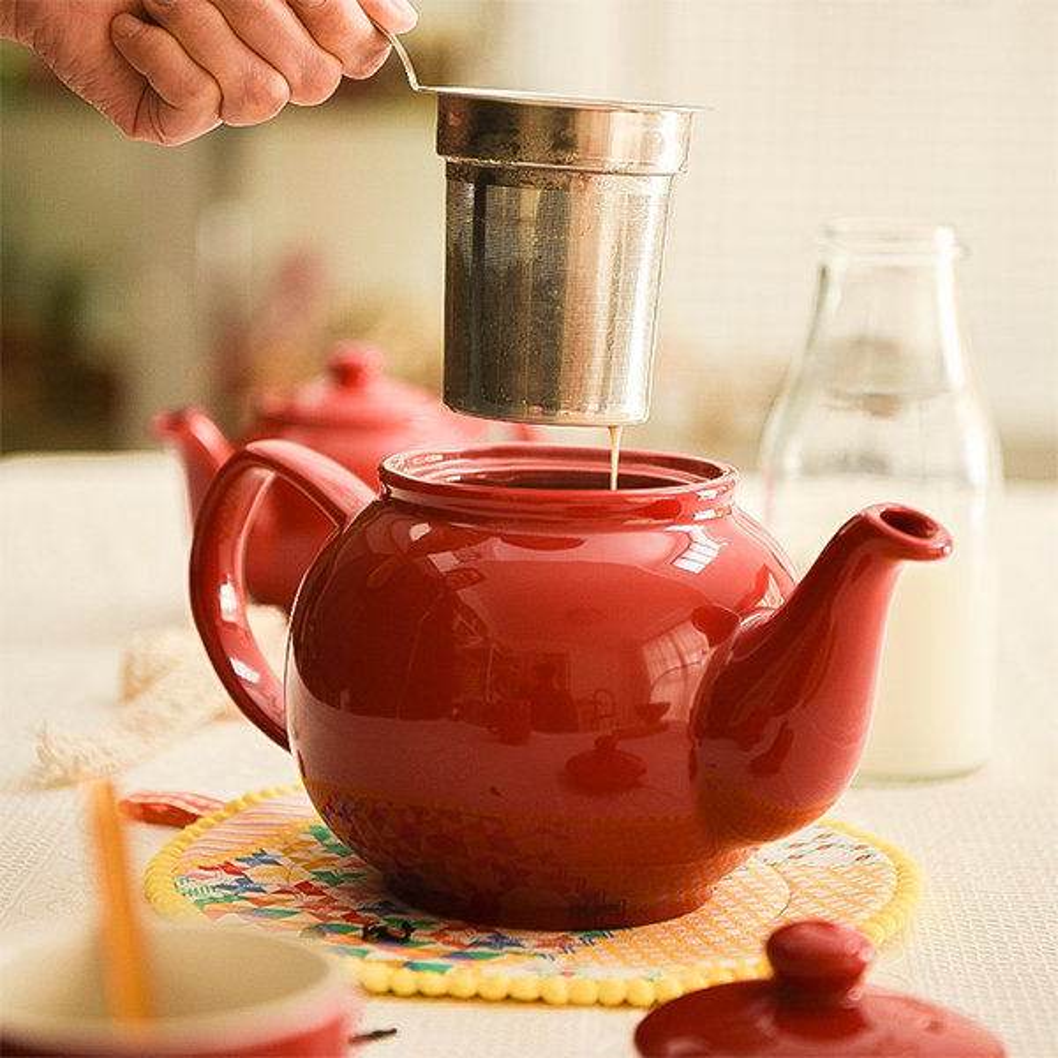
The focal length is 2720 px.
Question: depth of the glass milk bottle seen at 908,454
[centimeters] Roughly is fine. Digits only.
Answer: 99

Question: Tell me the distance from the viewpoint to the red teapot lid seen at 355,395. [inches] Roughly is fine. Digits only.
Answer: 47

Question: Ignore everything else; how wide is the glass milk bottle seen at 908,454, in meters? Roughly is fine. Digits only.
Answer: 0.09

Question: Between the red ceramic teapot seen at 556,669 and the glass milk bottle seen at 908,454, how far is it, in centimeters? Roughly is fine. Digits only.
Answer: 28

